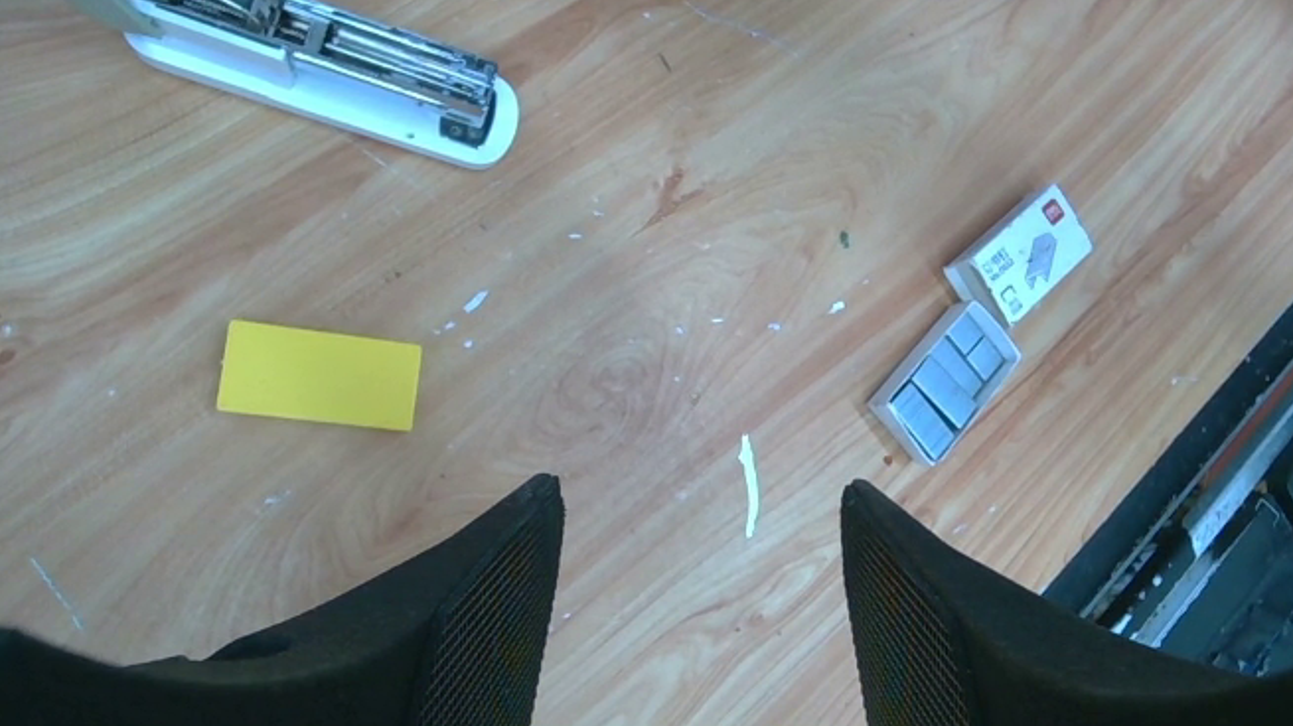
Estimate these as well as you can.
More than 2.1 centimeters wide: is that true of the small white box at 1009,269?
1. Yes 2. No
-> 1
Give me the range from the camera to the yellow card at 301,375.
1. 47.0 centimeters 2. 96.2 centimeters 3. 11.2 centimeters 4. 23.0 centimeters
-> 4
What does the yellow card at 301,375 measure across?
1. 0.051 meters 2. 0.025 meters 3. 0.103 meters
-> 2
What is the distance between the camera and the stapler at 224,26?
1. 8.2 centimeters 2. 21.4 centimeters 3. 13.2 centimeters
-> 2
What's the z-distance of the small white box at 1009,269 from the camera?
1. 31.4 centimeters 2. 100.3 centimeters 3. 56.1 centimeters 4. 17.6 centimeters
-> 1
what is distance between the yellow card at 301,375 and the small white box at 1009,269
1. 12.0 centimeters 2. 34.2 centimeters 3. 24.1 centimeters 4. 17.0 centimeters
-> 3
